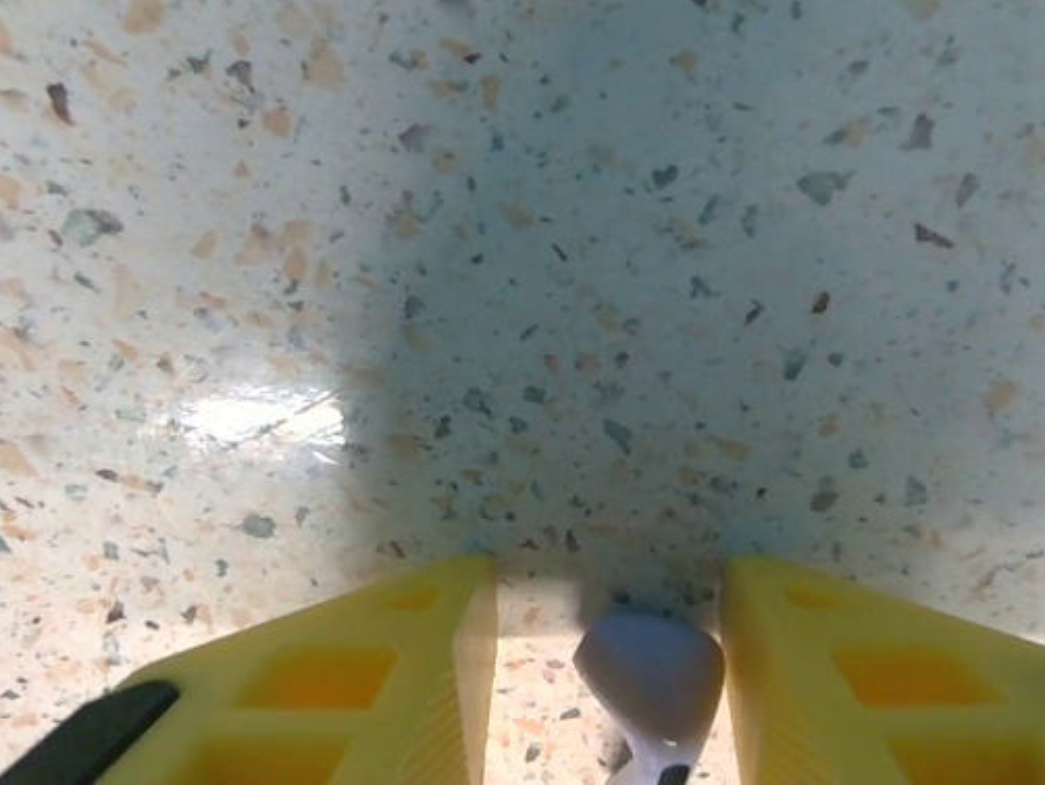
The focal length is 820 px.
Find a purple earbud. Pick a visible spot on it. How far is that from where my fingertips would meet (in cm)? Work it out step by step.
Where the fingertips would meet: at (608, 596), depth: about 9.3 cm
Purple earbud: at (650, 677), depth: about 8.4 cm
Ahead = object depth - fingertip depth = 8.4 - 9.3 = -0.9 cm
Right of the fingertips: about 0.4 cm
Down from the fingertips: about 0.5 cm
Distance = sqrt(ahead^2 + right^2 + down^2) = sqrt((-0.9)^2 + 0.4^2 + 0.5^2) = 1.1 cm
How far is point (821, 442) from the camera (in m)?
0.086
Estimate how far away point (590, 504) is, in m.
0.089
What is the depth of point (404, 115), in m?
0.075
